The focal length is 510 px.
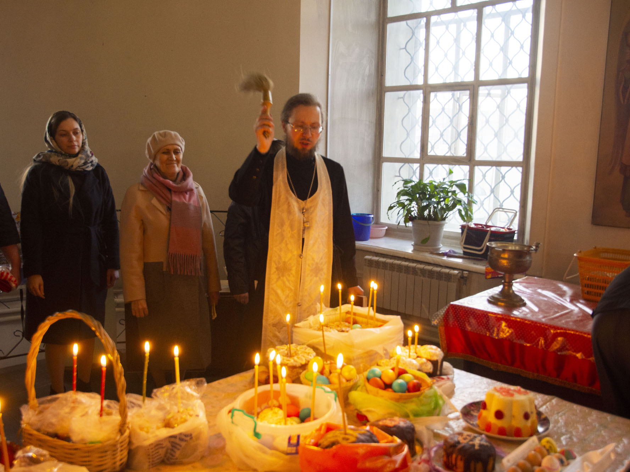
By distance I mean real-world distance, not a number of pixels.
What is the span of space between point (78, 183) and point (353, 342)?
1.79m

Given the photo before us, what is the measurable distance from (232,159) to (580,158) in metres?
2.50

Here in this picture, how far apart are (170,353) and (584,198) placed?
2688 mm

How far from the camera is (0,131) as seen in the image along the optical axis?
3.47m

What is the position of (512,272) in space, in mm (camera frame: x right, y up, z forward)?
(907, -169, 2328)

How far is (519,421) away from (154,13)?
3.73 m

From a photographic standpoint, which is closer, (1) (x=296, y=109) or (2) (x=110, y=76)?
(1) (x=296, y=109)

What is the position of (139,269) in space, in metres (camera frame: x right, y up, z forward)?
(-0.89, -0.17, 2.59)

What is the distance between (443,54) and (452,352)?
2783mm

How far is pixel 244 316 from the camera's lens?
8.36 ft

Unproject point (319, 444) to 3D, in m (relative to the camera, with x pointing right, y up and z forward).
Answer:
(0.01, -0.43, 1.06)

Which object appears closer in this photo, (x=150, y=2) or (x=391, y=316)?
(x=391, y=316)

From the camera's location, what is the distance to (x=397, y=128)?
4590 mm

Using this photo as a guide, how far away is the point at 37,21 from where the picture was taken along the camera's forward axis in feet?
11.5

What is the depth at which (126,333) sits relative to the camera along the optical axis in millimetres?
2820

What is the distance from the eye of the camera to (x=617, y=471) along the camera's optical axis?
1.16 metres

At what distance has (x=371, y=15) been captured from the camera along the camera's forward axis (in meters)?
4.49

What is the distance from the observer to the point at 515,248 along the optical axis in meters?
2.38

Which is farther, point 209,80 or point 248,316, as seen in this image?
point 209,80

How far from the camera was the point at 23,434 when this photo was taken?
1.12 metres

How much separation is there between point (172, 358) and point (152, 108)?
2.05 meters

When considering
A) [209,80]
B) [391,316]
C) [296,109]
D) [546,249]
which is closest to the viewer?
[391,316]

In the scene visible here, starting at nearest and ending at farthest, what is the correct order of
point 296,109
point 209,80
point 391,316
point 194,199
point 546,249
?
point 391,316
point 296,109
point 194,199
point 546,249
point 209,80
